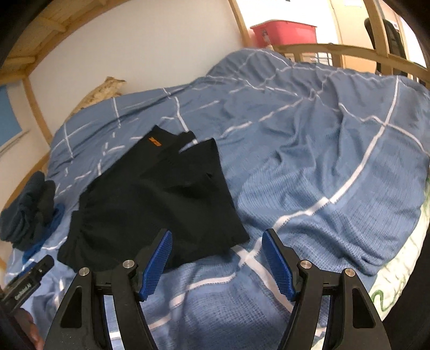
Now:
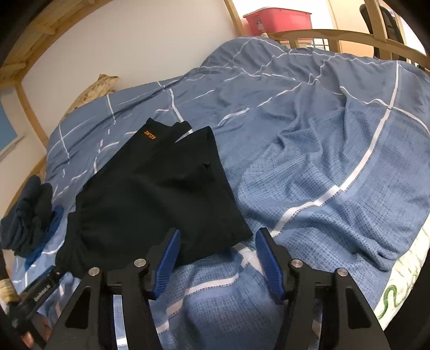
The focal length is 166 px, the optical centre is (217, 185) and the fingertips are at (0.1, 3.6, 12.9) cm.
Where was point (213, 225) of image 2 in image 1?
[215, 228]
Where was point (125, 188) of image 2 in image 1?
[131, 191]
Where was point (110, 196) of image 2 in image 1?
[115, 198]
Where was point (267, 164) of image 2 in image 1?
[265, 177]
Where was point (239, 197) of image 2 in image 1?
[238, 205]
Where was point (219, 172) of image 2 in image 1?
[221, 182]
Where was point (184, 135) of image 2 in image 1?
[188, 145]
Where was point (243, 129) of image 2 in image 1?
[245, 141]
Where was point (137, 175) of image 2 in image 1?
[142, 180]
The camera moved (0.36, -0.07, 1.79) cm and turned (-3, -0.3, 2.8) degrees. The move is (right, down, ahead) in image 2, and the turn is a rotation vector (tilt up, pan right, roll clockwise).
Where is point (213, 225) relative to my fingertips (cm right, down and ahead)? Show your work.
In image 1: (215, 228)
Lens distortion: small
Corrected for the turn = (215, 228) rotated by (3, 0.3, -2.8) degrees = (218, 219)
Shift in y = 219 − 225 = -6 px, too small to triangulate
Depth by eye ≈ 13.6 cm
Right of the camera = (x − centre x) × depth / focal length = (213 − 217) × 13.6 / 166 = -0.3 cm
Down from the camera = (y − centre y) × depth / focal length = (225 − 185) × 13.6 / 166 = 3.3 cm
Offset = (right, down, depth) − fingertips = (-0.3, 3.3, 13.6) − (0.1, 3.6, 12.9) = (-0.4, -0.3, 0.7) cm
Between the fingers? maybe
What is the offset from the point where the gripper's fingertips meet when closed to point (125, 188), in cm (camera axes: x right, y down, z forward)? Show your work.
In image 1: (131, 191)
Lens distortion: too large to triangulate
Depth by eye ≈ 24.0 cm
Right of the camera ≈ -14.8 cm
Down from the camera ≈ 0.4 cm
Offset = (right, down, depth) − fingertips = (-14.8, 0.4, 24.0) − (0.1, 3.6, 12.9) = (-14.9, -3.2, 11.1) cm
Between the fingers? no
